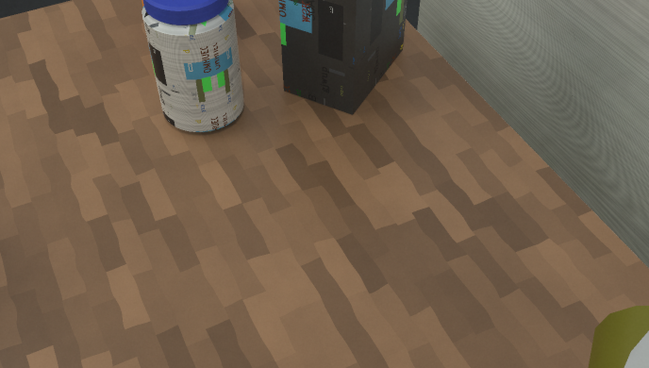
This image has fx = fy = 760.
Camera-to-jar at <193, 47> range? (in mm) The depth is 538 mm.
Is the surface at <410, 19> at a shallower depth than the surface at <342, 67>? True or false? false
How far from the surface at <342, 67> is the jar at <193, 47>? (in mm) They're about 117 mm apart.
